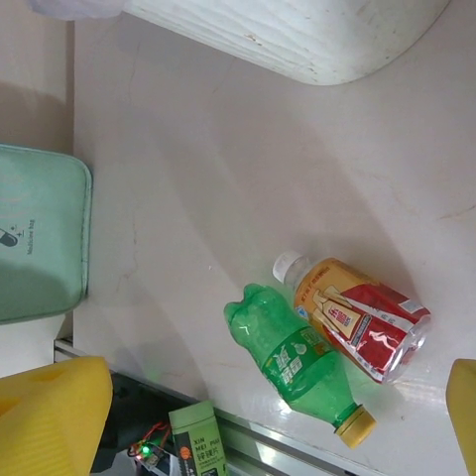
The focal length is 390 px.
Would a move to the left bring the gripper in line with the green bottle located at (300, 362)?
no
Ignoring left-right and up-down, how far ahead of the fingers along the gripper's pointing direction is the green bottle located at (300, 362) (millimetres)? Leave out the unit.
169
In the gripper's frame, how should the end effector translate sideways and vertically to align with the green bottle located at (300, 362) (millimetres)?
19 to the right; 160 down
